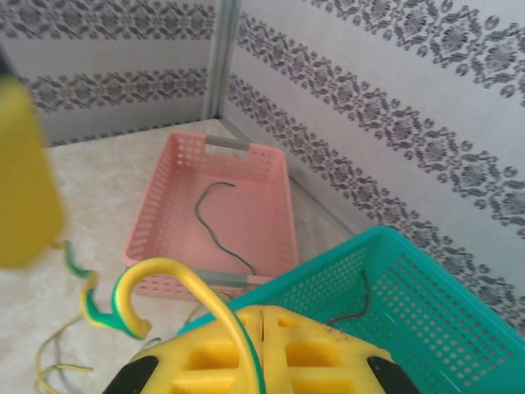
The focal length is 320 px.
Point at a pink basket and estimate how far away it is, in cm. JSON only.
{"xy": [271, 197], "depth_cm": 61.3}
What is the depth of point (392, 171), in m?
0.525
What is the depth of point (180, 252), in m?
0.477
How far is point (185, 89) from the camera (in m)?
0.765
